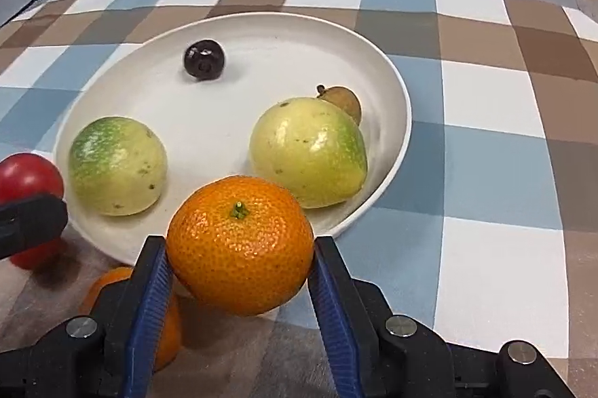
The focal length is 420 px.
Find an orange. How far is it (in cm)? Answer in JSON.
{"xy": [239, 239], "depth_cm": 10.0}
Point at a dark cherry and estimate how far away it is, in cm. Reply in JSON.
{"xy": [206, 58], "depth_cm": 26.4}
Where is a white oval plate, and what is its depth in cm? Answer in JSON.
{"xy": [277, 55], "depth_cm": 27.6}
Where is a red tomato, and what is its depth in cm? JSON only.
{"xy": [24, 175], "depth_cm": 14.6}
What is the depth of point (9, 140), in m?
0.284
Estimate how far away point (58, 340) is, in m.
0.069
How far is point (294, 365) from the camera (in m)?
0.146
